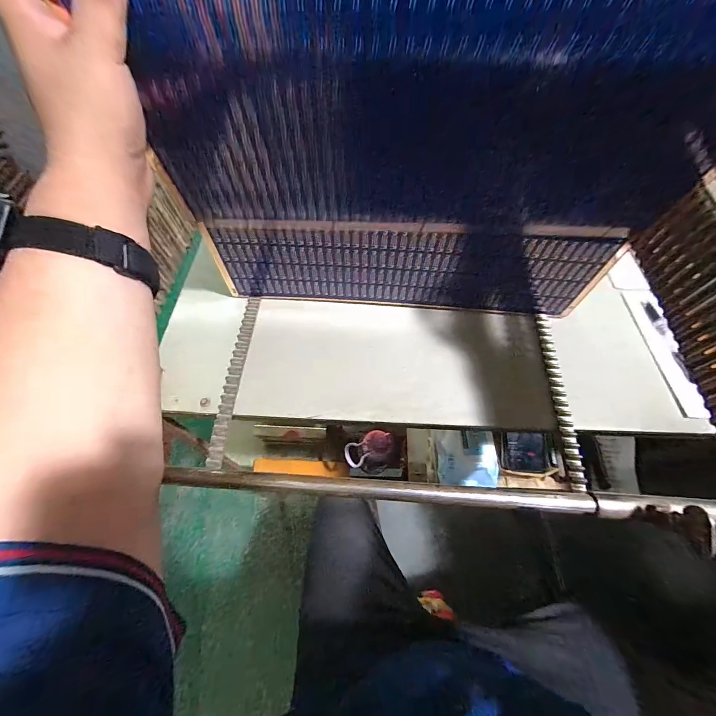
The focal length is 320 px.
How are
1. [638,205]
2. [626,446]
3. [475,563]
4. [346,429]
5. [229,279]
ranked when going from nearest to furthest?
[638,205] < [229,279] < [626,446] < [346,429] < [475,563]

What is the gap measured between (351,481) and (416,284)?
0.319 m

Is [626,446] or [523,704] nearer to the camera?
[523,704]

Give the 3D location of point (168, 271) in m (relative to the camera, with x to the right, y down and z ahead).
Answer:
(-0.199, -0.091, 0.333)

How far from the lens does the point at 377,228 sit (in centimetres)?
38.0

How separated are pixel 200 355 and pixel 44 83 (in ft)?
1.113

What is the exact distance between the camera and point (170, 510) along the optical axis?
1.082m

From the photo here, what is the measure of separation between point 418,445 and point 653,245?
463mm

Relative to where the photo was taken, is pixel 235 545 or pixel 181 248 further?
pixel 235 545

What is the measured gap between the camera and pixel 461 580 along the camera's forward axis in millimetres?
1023

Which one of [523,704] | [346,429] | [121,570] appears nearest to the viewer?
[121,570]

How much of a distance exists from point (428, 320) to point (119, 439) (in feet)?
1.387

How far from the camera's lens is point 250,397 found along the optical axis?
1.398 ft

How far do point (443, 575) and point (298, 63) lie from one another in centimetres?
131.9

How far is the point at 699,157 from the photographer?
0.294 m

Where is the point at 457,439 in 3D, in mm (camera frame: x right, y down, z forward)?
(171, 140, 546)

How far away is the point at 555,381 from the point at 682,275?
17.6cm

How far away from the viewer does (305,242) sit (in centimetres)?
40.2

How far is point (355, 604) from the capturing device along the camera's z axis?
0.481 m

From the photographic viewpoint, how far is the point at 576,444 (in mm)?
389

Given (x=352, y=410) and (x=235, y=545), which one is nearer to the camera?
(x=352, y=410)

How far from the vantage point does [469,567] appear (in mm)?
1024

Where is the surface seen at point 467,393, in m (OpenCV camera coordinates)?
(0.157, 0.050, 0.454)
